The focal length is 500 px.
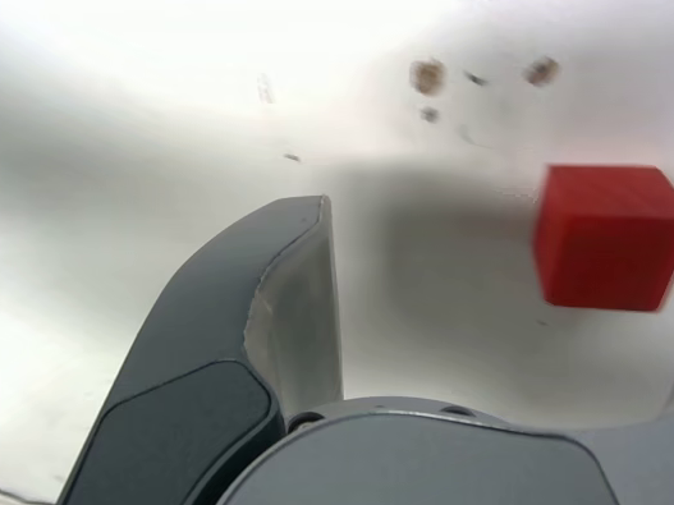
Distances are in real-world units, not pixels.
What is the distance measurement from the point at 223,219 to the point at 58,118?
0.087m

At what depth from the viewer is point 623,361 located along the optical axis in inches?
9.85

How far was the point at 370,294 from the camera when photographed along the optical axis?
25.2 cm

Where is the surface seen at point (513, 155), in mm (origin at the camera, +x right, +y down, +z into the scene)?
(69, -38, 198)

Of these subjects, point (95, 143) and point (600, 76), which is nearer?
point (600, 76)

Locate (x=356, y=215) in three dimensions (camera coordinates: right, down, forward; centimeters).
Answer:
(0.8, -1.7, 22.6)

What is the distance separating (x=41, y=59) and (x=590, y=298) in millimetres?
241

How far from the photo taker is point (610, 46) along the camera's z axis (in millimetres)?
170

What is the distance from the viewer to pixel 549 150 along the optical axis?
0.637 feet

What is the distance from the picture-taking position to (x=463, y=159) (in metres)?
0.202

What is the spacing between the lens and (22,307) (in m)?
0.304

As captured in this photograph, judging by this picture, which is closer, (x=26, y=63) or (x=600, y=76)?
(x=600, y=76)

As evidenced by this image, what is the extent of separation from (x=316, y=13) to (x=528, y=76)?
3.14 inches

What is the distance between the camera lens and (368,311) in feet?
0.848

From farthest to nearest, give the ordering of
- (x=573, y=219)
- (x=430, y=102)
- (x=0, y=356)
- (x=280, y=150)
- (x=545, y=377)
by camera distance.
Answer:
1. (x=0, y=356)
2. (x=545, y=377)
3. (x=280, y=150)
4. (x=430, y=102)
5. (x=573, y=219)

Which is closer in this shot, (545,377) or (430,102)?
(430,102)

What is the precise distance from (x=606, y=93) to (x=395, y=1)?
0.269ft

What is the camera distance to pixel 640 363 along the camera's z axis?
24.9cm

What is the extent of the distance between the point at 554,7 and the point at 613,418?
0.219m

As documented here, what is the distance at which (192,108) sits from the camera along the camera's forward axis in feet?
0.684

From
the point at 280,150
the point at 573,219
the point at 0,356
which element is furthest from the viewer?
the point at 0,356

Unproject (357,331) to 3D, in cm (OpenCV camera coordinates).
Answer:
(1.1, 4.2, 26.8)

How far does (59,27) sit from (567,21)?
7.58 inches
